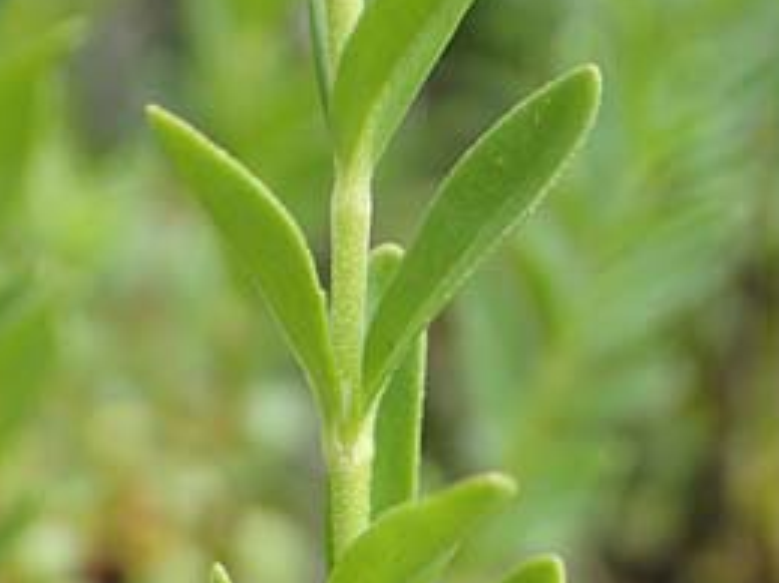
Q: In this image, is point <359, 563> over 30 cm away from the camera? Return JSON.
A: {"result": false}
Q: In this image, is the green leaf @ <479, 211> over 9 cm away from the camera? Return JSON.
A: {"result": true}
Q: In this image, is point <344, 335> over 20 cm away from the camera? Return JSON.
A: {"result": false}
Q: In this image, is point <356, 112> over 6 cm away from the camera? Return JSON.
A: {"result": true}
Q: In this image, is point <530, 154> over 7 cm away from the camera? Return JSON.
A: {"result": true}
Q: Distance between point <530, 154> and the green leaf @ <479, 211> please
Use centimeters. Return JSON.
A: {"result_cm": 0.4}
